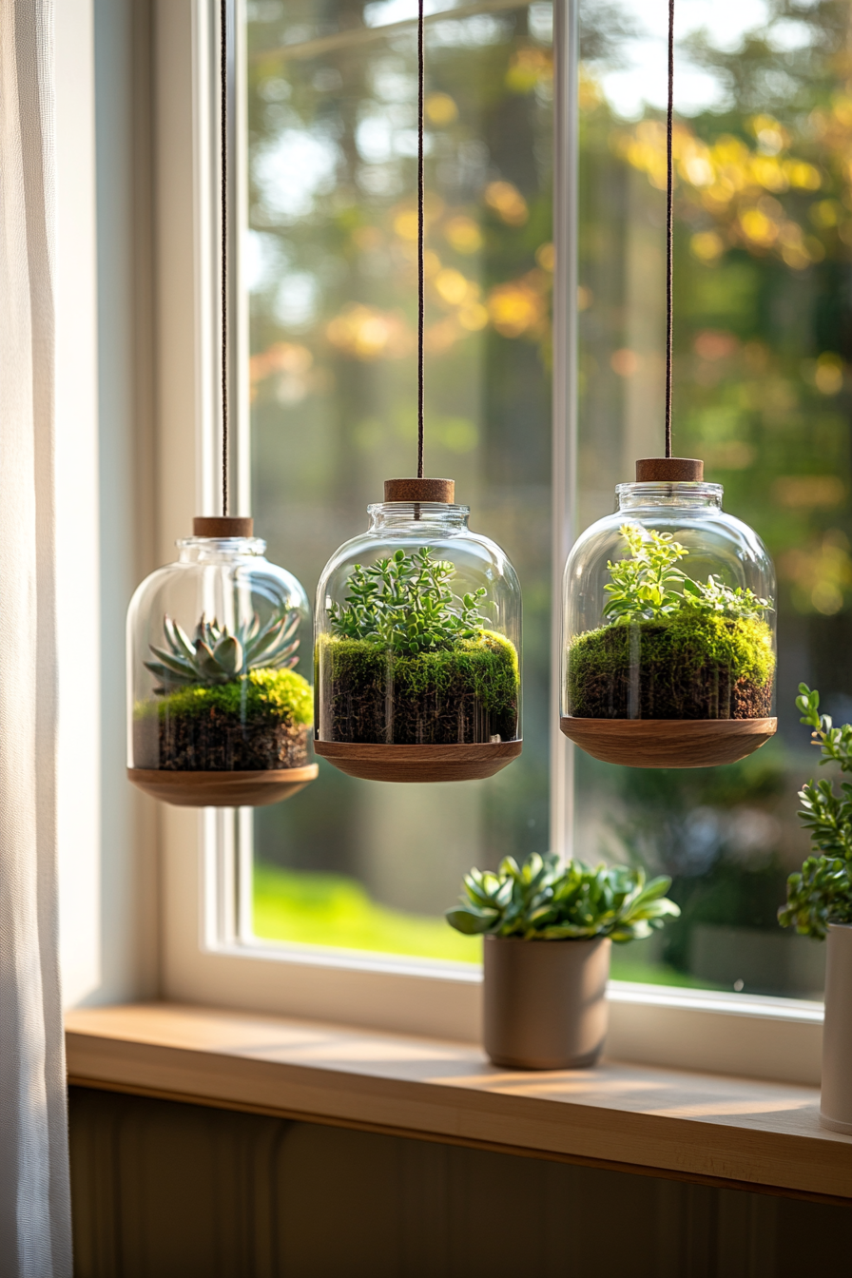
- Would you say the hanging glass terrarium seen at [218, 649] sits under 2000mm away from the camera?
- yes
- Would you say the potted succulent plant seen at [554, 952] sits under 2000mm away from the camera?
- yes
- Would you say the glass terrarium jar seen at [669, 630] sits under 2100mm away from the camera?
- yes
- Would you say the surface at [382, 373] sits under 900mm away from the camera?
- no
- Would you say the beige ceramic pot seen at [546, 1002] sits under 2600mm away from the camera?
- yes
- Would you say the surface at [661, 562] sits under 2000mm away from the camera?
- yes
